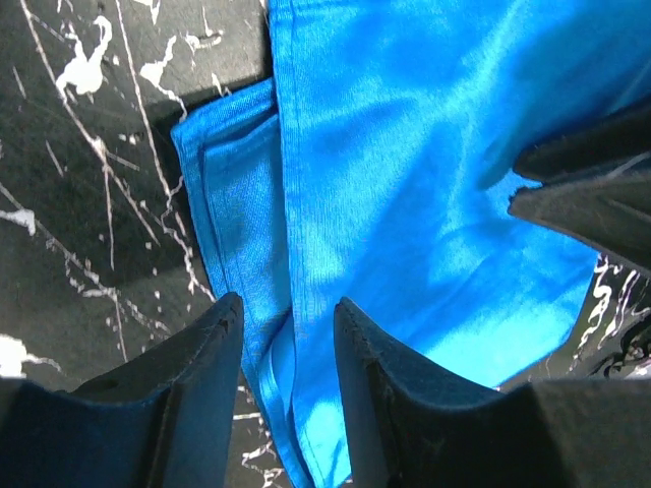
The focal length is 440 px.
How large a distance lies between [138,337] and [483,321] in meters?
0.21

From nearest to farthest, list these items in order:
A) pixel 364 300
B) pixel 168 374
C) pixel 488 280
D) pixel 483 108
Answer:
1. pixel 168 374
2. pixel 483 108
3. pixel 364 300
4. pixel 488 280

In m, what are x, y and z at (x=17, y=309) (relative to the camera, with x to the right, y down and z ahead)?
(-0.101, 0.021, 0.135)

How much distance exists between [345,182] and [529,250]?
162 mm

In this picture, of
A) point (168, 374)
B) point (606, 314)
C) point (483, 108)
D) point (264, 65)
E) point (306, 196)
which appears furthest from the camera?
point (606, 314)

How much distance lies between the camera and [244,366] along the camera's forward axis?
198mm

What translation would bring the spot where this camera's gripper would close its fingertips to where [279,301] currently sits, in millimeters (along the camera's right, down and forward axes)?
(-6, 5, 38)

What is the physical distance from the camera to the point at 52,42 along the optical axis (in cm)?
10.7

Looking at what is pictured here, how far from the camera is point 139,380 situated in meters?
0.07

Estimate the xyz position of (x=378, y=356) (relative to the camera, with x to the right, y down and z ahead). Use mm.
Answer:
(11, 23, 90)

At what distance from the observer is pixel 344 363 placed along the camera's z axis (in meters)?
0.11

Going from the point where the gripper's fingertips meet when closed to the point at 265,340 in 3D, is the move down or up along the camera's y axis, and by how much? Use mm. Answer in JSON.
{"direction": "down", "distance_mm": 24}

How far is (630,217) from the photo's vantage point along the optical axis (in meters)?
0.19

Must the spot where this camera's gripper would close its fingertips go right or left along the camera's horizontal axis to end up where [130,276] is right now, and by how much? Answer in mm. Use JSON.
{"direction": "left", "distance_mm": 55}

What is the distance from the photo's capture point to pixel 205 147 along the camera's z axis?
0.451 ft

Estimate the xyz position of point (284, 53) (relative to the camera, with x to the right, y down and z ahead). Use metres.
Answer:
(-0.013, -0.059, 0.136)

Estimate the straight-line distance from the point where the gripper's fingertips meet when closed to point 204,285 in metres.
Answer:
0.04

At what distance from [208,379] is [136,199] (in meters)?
0.08

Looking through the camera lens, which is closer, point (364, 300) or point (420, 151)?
point (420, 151)

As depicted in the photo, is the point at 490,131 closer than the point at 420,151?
No

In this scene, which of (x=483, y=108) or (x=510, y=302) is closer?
(x=483, y=108)

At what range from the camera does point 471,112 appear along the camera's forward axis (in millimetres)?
180

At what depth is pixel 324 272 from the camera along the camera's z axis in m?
0.18

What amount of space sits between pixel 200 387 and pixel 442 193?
0.494 ft

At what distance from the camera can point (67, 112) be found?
0.381 feet

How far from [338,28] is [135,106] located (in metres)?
0.07

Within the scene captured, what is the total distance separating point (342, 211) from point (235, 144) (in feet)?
0.16
